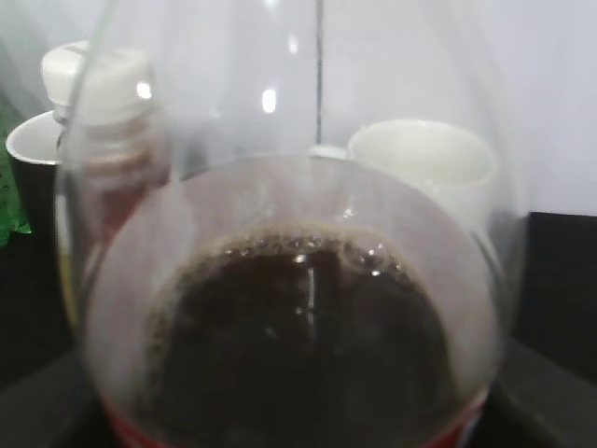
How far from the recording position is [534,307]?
302 mm

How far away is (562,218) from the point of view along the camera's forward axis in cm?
36.9

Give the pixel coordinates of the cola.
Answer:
[298,327]

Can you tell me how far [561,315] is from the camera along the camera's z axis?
11.66 inches
